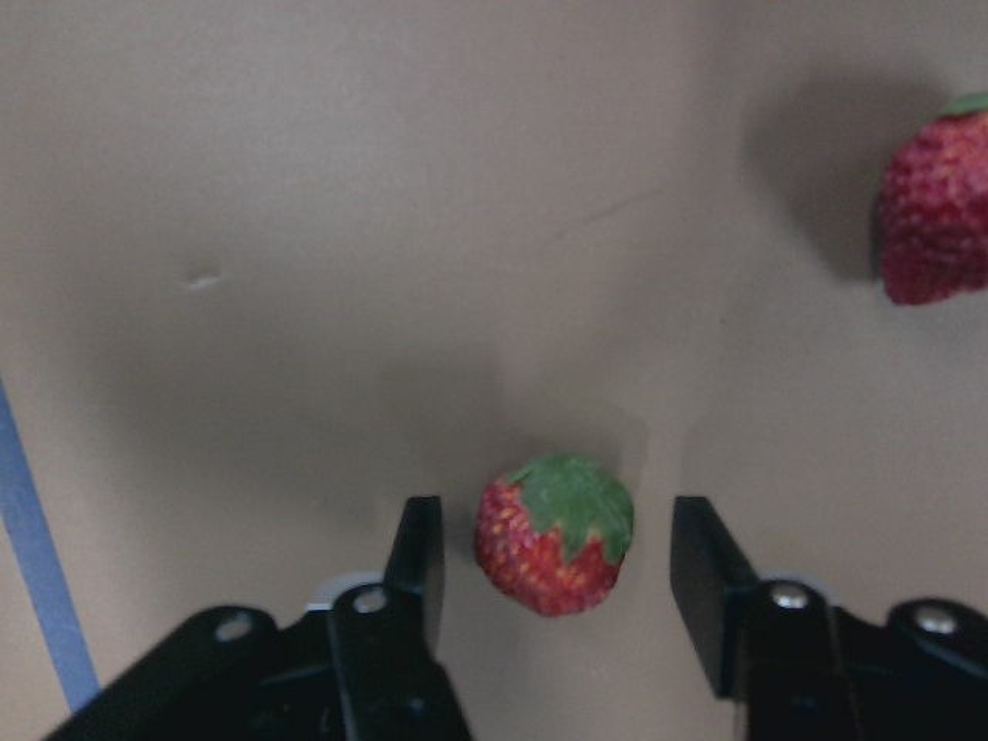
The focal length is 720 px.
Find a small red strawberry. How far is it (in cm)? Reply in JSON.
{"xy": [553, 517], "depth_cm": 13.5}
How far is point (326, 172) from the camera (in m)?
0.13
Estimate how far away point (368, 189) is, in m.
0.14
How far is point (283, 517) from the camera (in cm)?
16.5
